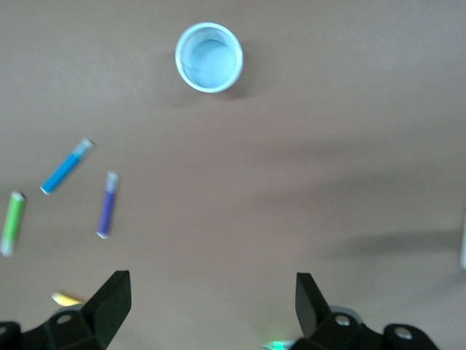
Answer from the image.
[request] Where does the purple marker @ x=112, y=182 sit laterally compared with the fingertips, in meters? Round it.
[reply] 0.21 m left.
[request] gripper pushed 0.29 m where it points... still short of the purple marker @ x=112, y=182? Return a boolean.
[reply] True
